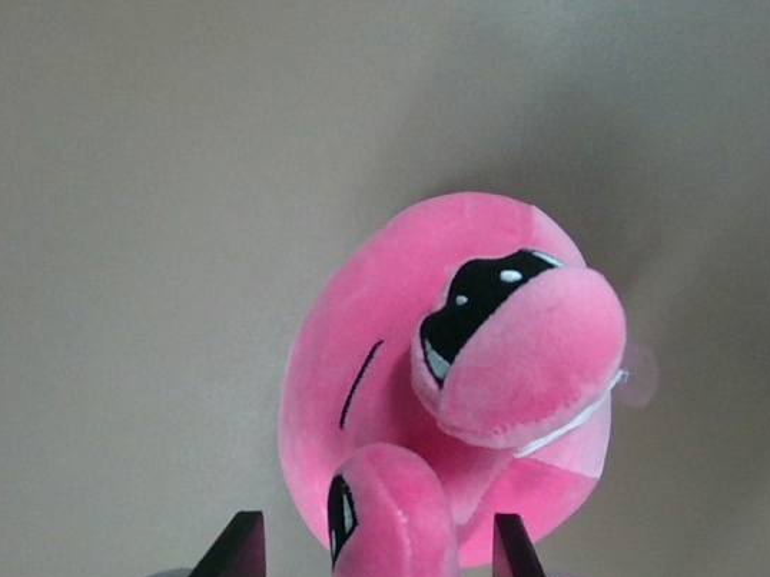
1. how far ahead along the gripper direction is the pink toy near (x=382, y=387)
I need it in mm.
It's 25 mm.
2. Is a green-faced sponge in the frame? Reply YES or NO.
NO
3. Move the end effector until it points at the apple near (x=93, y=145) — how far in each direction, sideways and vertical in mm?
This image doesn't seem to have an apple in it.
